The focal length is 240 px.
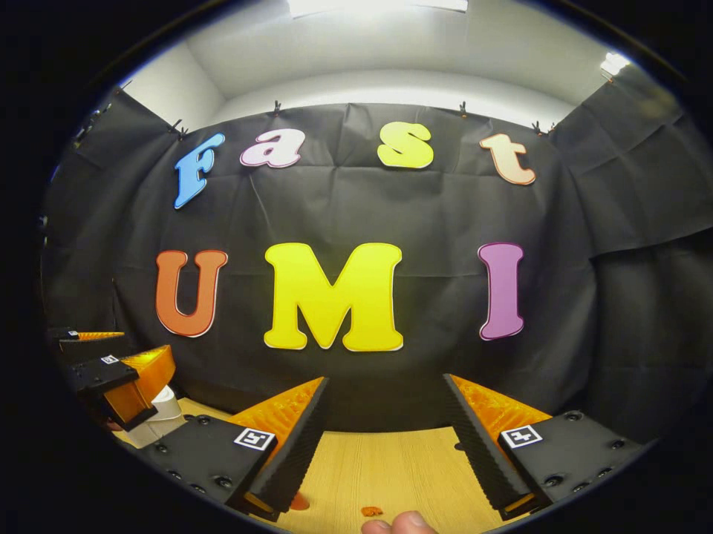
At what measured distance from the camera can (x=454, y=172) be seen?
25.99 inches

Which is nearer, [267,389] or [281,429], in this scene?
[281,429]

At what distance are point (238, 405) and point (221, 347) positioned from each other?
0.22 meters

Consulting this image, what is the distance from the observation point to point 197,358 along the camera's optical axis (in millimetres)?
540

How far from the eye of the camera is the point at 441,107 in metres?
0.75

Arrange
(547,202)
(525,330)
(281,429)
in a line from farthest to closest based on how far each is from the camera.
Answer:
1. (547,202)
2. (525,330)
3. (281,429)

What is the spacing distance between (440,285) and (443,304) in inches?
2.04

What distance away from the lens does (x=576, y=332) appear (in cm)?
48.4

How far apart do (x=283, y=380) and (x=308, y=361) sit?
105 millimetres

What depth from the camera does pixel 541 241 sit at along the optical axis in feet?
1.88

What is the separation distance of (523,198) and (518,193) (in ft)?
0.09

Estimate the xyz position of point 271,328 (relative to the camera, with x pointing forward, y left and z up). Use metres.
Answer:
(0.553, 0.218, -0.171)

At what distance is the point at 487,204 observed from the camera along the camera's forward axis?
0.62 metres

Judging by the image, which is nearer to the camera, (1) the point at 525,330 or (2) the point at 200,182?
(1) the point at 525,330

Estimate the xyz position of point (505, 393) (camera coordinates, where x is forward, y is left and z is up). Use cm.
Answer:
(50.4, -42.9, -43.0)

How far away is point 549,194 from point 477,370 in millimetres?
741

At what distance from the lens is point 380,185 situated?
2.097ft

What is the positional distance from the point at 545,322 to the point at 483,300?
0.826ft

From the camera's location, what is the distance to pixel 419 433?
21.08 inches

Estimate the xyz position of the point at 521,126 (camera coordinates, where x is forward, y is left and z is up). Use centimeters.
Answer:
(73.7, -75.3, 79.4)

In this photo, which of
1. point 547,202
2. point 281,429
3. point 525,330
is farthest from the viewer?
point 547,202

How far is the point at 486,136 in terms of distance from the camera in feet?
2.34

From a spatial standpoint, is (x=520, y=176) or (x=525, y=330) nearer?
(x=525, y=330)
